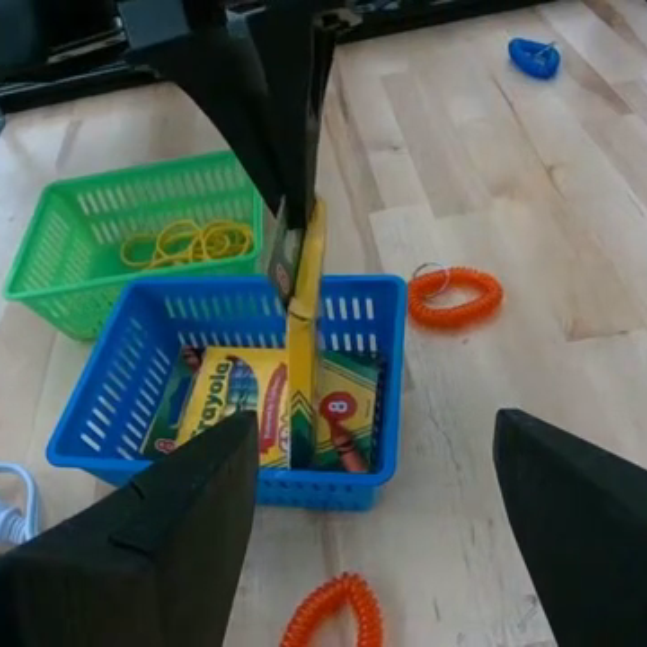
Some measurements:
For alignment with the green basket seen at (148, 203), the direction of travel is left.
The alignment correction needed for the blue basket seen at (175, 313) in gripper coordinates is 9.6 cm to the left and 4.8 cm down.
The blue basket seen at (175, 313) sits 23.8 cm from the gripper's fingertips.
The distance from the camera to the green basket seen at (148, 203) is 40.9 cm.
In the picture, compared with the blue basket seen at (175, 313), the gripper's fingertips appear lower.
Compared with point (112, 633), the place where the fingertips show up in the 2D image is higher.
